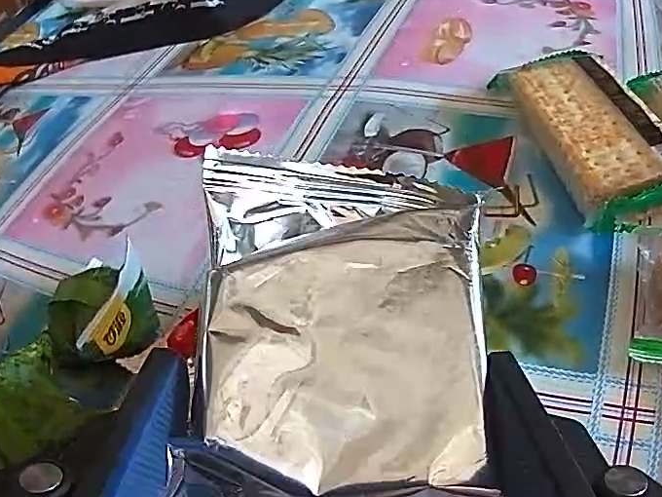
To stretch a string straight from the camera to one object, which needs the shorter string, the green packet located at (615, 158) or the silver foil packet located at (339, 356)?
the silver foil packet

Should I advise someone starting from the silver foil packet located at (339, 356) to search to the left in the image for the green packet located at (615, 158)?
no

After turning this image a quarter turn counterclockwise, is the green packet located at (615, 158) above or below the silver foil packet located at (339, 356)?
above

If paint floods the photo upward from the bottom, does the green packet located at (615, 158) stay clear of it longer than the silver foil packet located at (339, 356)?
yes

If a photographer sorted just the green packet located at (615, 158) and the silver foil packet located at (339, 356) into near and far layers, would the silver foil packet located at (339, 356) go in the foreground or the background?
the foreground

